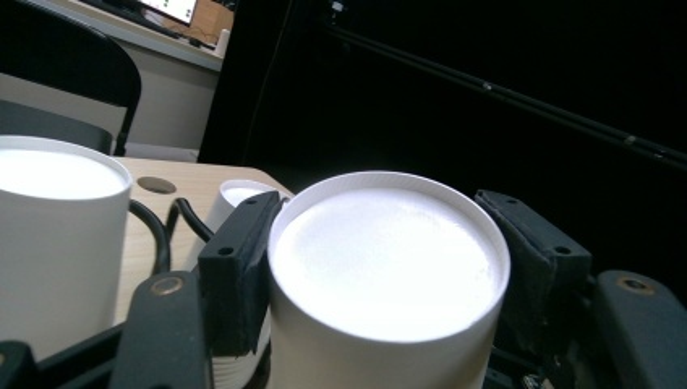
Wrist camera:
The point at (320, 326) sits 0.067 meters from the camera.
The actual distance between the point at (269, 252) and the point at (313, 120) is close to 1.384 meters.
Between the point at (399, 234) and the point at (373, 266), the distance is 0.012 meters.
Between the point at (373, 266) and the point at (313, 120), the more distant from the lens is the point at (313, 120).
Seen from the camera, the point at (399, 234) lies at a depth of 0.088 meters.
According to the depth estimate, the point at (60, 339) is 0.144 meters from the camera.
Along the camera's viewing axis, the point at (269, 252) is 0.080 meters out.
